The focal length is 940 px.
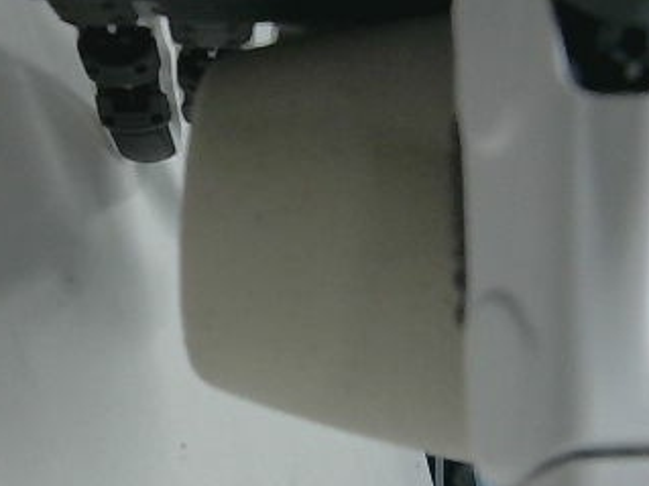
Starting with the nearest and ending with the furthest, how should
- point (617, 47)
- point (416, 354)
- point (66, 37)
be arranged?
1. point (617, 47)
2. point (416, 354)
3. point (66, 37)

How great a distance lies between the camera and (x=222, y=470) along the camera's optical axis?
0.274 m

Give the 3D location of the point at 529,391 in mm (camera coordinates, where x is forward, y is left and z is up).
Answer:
(80, -17, -12)

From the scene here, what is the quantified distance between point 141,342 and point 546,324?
176 mm

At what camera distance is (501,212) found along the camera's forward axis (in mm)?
81

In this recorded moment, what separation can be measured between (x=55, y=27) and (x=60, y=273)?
6.5 cm

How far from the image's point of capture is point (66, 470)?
19.2 centimetres

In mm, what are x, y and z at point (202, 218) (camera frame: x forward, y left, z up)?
(111, 15, 3)

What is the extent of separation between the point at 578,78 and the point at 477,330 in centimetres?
2.3

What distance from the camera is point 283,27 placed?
116 mm

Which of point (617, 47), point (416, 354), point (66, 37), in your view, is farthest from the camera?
point (66, 37)

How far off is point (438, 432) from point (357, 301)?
0.018m

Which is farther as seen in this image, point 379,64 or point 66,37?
point 66,37

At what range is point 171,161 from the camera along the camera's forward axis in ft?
0.941

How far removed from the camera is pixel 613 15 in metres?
0.075

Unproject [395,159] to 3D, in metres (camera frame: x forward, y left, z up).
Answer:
(0.103, -0.008, 0.009)

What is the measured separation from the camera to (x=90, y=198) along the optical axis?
0.750 ft

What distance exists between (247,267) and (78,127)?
13.6 centimetres

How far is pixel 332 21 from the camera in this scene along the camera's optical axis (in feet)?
0.367

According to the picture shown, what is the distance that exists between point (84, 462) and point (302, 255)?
115mm

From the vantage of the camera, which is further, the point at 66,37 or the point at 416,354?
the point at 66,37

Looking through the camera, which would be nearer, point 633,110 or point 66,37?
point 633,110

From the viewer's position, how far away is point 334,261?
105 millimetres
